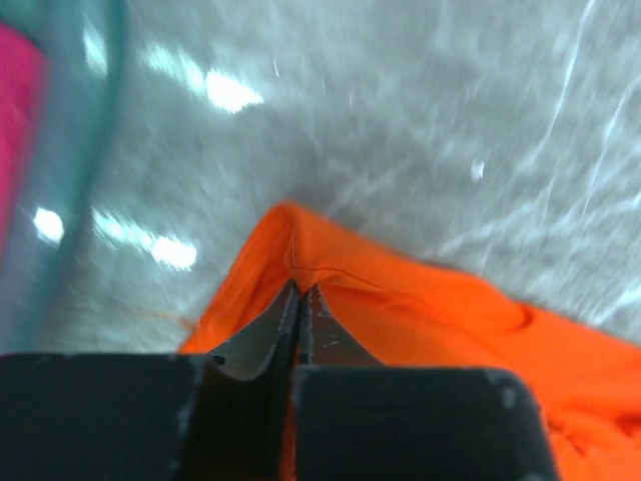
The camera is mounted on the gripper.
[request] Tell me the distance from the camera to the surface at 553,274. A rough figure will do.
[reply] roughly 210mm
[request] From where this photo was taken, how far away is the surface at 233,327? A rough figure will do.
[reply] roughly 179mm
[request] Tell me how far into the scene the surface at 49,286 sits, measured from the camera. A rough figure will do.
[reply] roughly 168mm
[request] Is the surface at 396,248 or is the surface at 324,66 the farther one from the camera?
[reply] the surface at 396,248
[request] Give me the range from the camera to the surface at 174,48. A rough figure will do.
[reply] roughly 154mm
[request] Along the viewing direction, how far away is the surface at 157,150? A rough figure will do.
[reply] roughly 163mm
